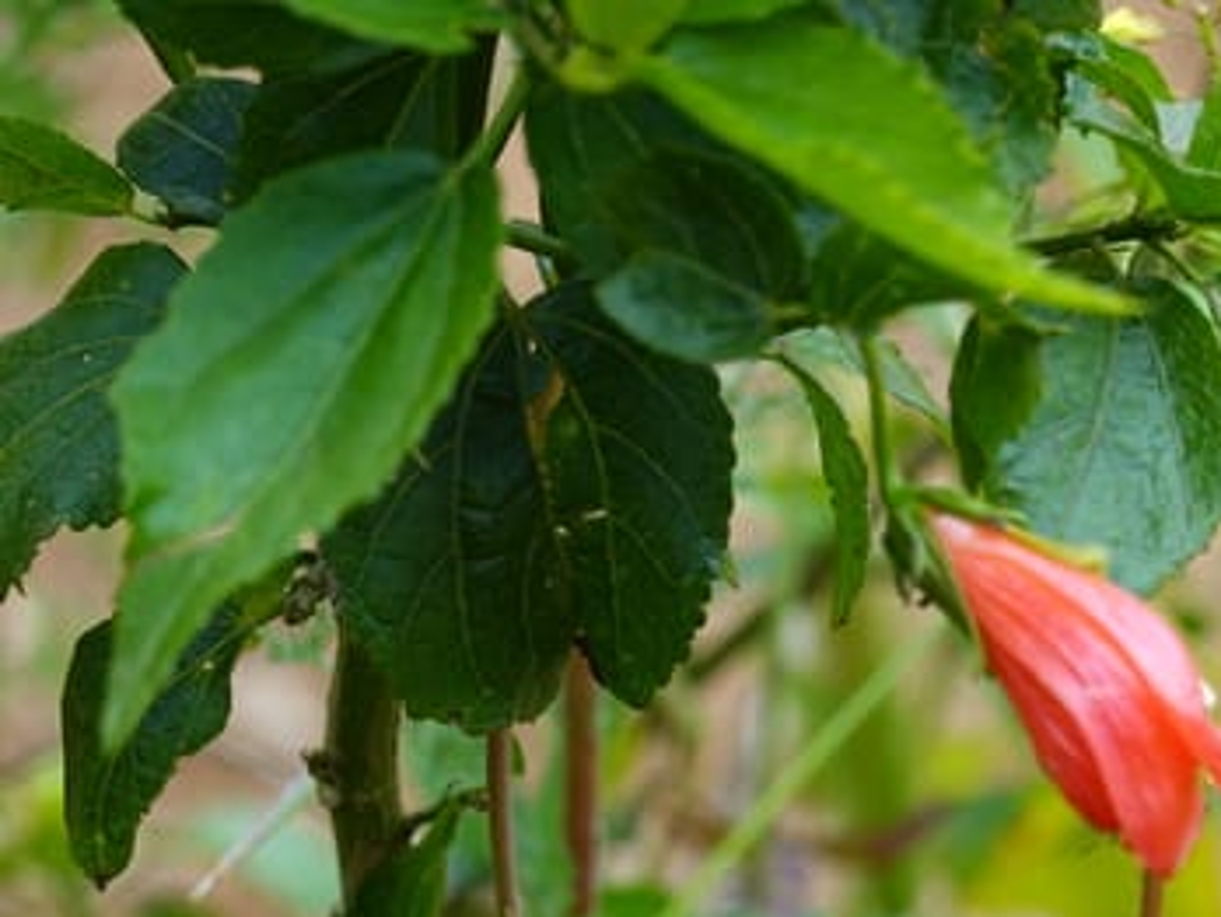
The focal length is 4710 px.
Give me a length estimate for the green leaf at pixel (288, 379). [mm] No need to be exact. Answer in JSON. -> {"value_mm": 76}
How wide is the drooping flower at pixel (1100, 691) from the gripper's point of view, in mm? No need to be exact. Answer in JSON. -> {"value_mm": 24}
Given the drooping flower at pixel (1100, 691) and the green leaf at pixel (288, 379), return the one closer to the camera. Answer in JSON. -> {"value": "green leaf"}
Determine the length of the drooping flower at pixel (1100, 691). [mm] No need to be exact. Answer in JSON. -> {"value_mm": 53}
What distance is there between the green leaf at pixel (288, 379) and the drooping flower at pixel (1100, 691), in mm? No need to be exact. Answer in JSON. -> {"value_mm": 132}
